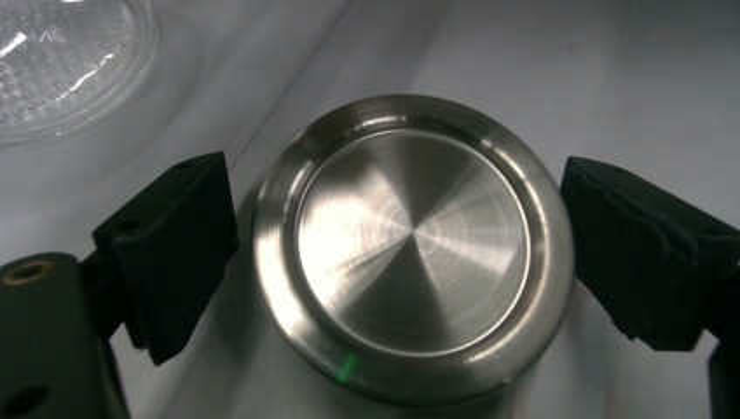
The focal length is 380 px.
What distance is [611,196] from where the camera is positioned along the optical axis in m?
0.075

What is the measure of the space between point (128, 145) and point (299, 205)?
63 mm

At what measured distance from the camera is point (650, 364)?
0.093 m

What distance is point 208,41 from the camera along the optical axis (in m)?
0.126

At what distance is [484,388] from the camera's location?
71 mm

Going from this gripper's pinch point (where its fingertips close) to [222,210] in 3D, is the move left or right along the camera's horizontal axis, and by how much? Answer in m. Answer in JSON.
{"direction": "left", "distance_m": 0.037}

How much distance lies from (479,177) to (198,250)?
6.3cm

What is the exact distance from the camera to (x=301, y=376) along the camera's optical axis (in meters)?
0.088

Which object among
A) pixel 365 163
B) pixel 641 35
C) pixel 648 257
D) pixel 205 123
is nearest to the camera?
pixel 648 257

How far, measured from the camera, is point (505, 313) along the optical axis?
7.6cm

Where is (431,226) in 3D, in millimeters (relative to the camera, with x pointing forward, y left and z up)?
(84, -14, -4)

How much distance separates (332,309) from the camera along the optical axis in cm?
7.6

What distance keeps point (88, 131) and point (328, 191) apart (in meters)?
0.080

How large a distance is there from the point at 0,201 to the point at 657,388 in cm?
17.5

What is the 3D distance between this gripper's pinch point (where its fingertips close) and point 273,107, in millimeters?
45

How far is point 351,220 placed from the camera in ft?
0.276

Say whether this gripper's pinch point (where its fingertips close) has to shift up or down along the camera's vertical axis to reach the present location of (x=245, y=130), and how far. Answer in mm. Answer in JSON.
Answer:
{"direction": "up", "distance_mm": 19}

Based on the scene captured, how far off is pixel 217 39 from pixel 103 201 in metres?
0.063

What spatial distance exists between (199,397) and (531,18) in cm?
15.6

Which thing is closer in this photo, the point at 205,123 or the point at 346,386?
the point at 346,386

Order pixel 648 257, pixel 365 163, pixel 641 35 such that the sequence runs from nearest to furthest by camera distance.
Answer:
pixel 648 257, pixel 365 163, pixel 641 35

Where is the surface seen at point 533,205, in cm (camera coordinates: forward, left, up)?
(8.4, -3.6, 0.1)

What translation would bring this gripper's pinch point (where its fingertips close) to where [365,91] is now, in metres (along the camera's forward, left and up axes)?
(0.013, 0.006, 0.033)

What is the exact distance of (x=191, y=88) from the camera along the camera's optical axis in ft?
0.388

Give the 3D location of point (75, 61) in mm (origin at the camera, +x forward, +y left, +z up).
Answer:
(121, 95, 48)

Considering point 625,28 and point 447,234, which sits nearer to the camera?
point 447,234
